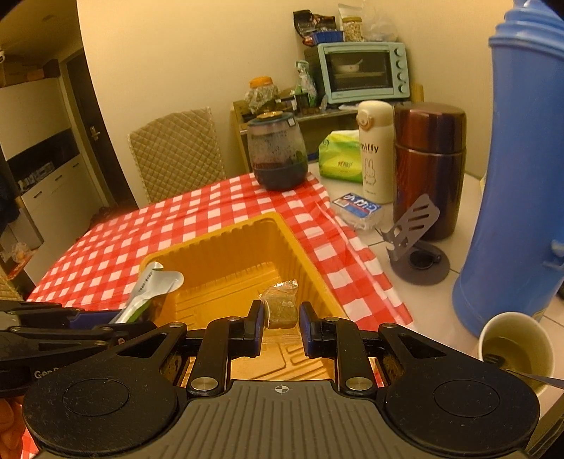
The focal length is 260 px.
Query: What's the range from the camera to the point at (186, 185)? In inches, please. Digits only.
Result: 47
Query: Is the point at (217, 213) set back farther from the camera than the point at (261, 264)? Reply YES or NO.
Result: YES.
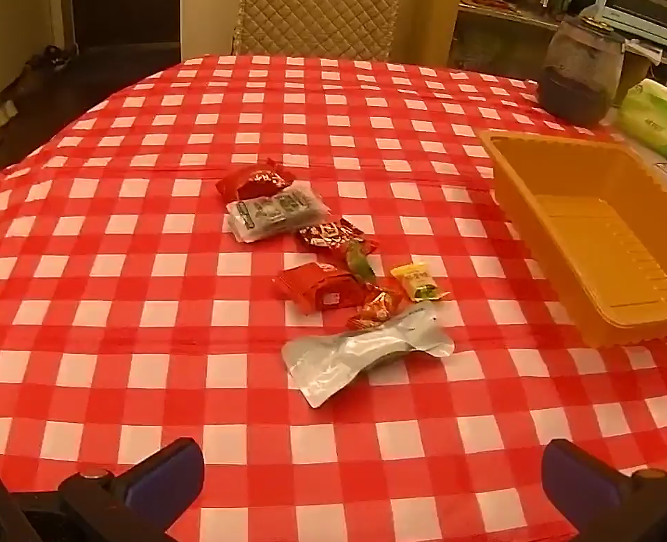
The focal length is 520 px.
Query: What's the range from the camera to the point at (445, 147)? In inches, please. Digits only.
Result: 24
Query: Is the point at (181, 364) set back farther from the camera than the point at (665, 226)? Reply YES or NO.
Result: NO.
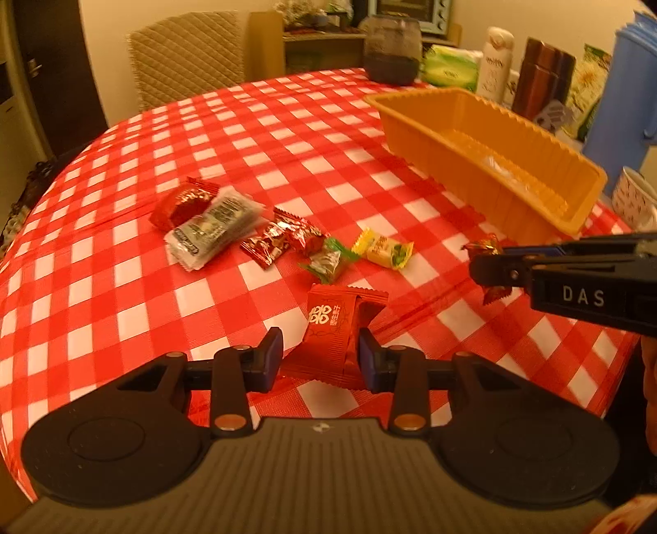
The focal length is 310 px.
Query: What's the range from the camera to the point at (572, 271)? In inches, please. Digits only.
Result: 3
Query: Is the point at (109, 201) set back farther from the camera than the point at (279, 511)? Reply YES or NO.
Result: YES.
